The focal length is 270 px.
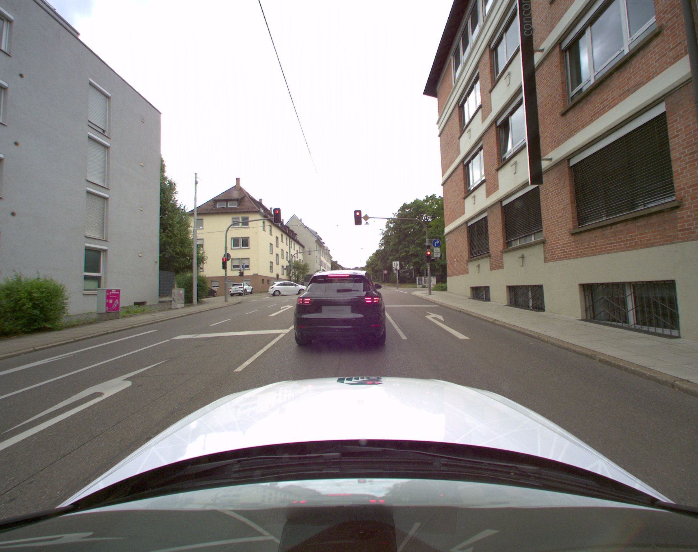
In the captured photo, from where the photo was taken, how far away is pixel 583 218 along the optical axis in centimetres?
785

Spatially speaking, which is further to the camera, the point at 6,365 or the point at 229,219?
the point at 229,219

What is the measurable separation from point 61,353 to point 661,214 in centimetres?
1387

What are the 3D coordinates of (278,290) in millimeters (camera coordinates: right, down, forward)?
(-6943, 1444, 27353)

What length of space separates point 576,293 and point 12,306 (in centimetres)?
1674

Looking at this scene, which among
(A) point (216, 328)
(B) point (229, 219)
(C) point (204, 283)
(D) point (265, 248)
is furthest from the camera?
(D) point (265, 248)

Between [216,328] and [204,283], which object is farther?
[204,283]

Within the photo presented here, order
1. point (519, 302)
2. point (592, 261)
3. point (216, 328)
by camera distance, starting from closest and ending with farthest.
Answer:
point (592, 261) < point (216, 328) < point (519, 302)

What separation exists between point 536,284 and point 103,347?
13.4 metres

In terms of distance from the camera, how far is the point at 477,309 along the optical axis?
34.9ft

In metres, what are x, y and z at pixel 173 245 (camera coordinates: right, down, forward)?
(-12.37, -2.13, 19.60)

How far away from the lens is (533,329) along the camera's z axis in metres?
6.82

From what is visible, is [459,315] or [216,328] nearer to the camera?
[216,328]

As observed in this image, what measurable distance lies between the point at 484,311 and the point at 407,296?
9.54m

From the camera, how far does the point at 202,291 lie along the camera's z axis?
18.6 m

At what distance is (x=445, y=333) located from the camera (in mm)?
7137

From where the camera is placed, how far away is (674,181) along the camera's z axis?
5.35 m

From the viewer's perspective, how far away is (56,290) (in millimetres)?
9584

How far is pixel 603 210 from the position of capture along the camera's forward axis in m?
7.11

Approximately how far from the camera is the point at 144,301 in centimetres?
1700

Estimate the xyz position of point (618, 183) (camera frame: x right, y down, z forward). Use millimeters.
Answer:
(6742, -2286, 6675)

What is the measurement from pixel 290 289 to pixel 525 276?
21.6 m

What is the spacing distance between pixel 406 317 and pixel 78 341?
33.3 ft
